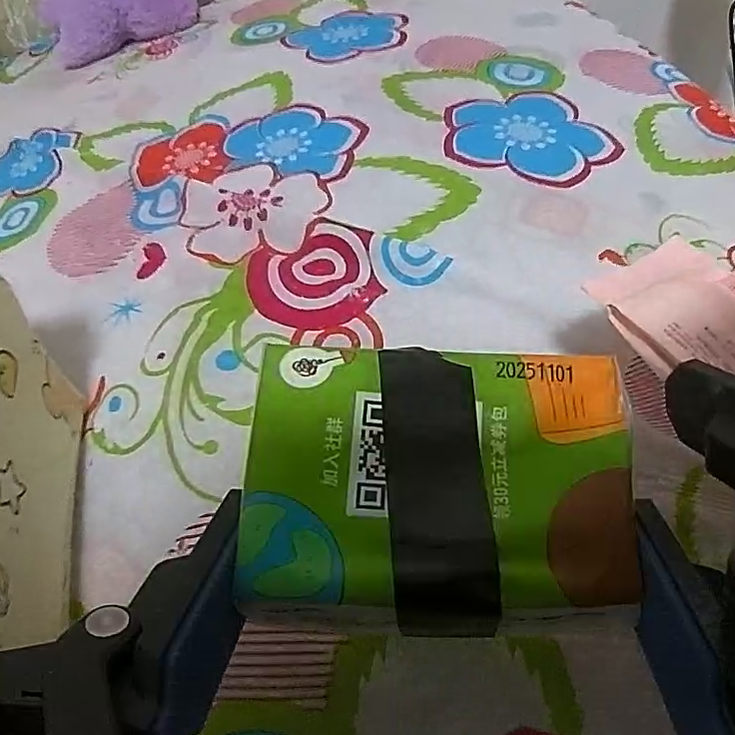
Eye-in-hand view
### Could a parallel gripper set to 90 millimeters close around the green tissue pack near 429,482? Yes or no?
Yes

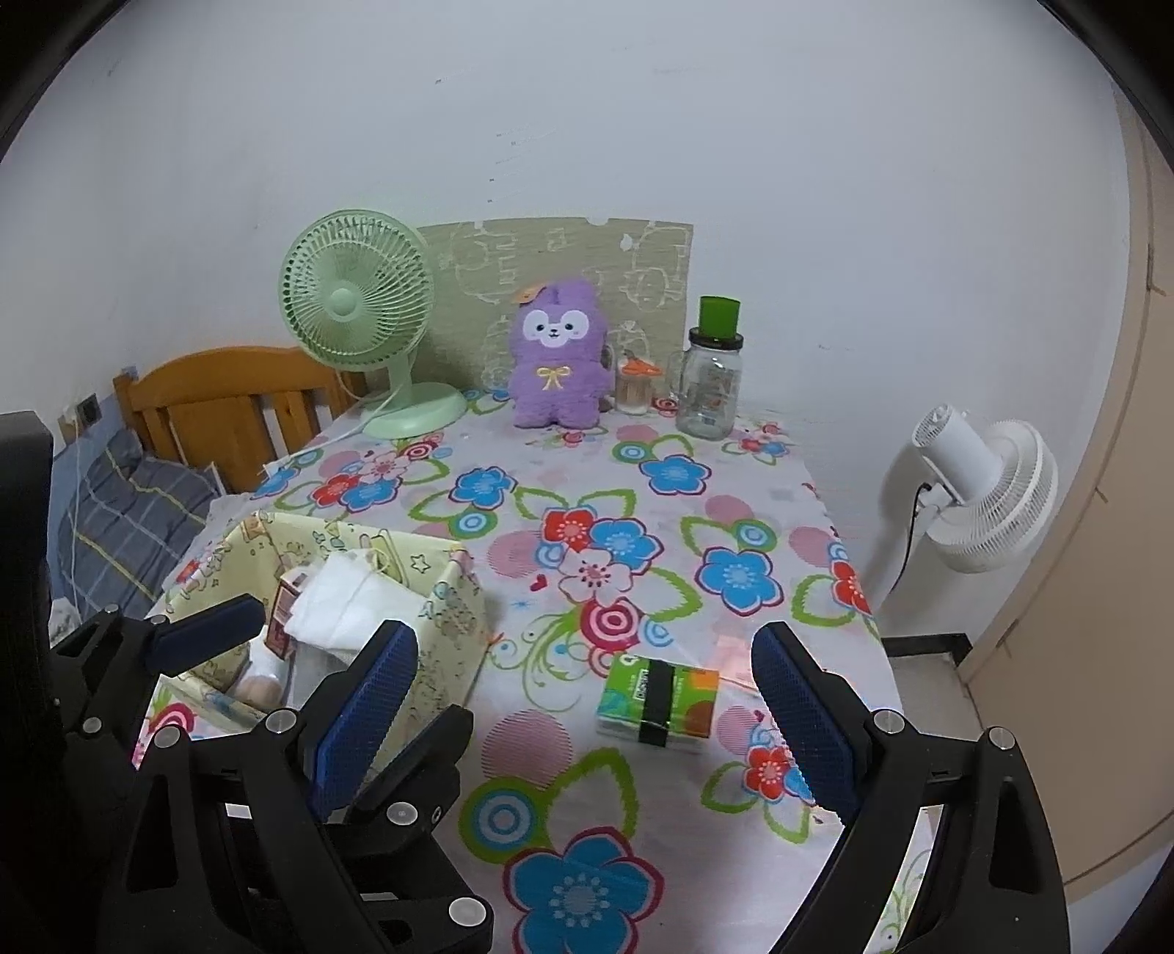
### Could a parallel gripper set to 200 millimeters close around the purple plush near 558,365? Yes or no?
Yes

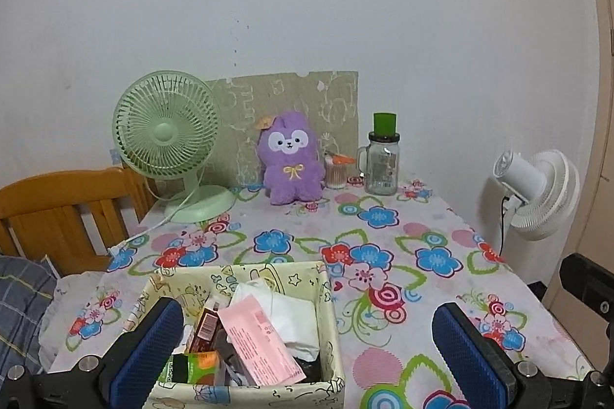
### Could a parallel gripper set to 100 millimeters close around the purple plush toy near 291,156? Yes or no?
No

